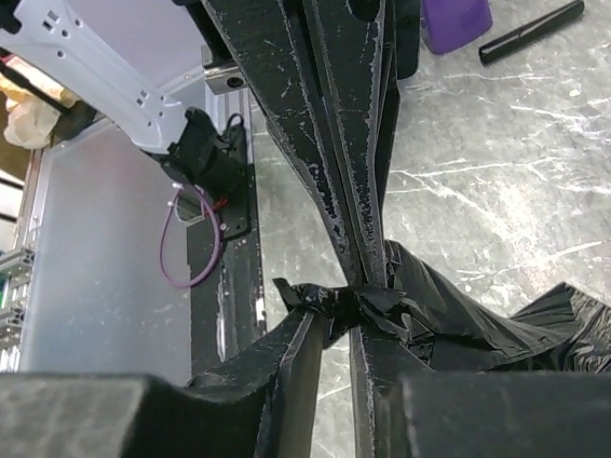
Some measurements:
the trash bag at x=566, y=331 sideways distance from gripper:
right by 21.1 cm
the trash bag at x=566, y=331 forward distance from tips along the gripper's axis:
12.0 cm
